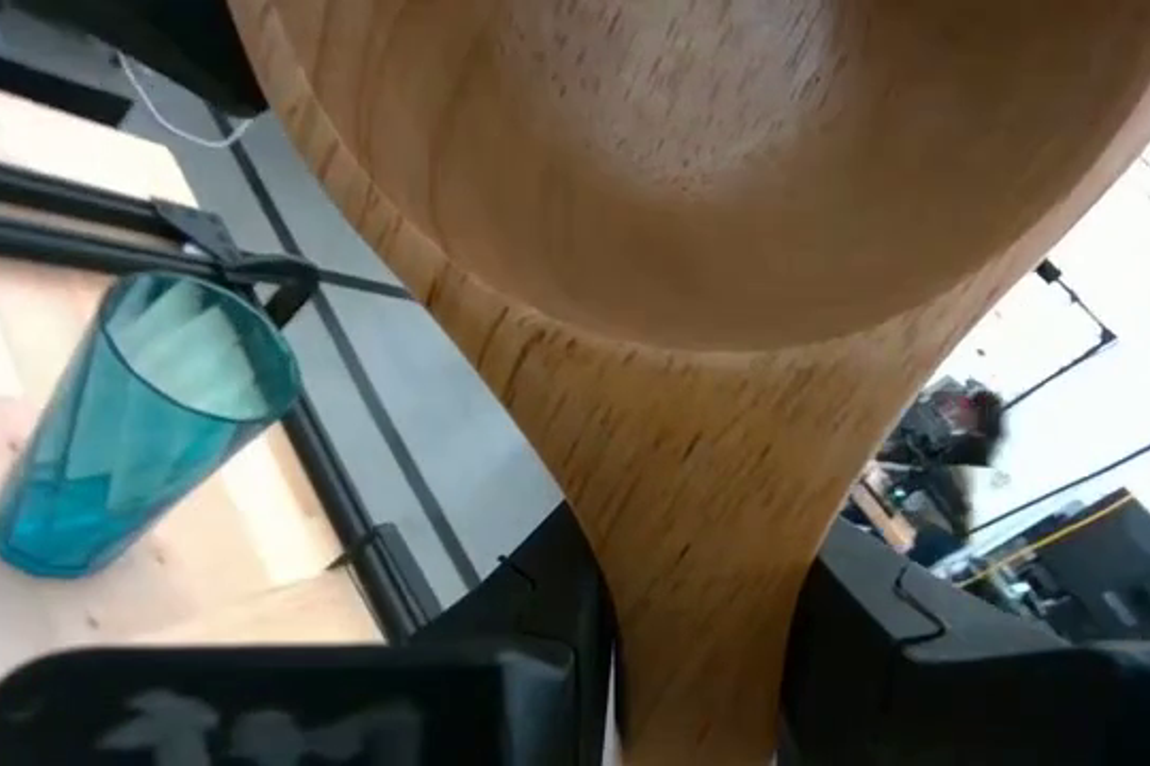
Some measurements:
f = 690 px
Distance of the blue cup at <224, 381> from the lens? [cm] 35.4 centimeters
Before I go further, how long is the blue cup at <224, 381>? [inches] 6.6 inches
